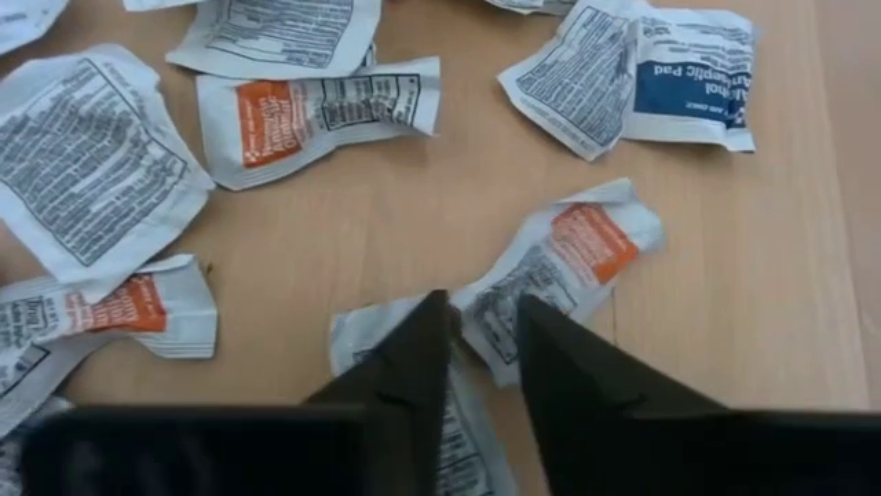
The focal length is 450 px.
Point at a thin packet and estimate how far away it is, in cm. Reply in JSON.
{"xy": [277, 123], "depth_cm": 10.9}
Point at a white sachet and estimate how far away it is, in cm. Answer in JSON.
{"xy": [280, 40], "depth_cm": 11.2}
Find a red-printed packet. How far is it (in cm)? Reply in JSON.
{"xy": [157, 310], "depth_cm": 9.9}
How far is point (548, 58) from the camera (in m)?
0.13
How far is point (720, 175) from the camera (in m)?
0.13
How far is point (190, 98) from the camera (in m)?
0.11
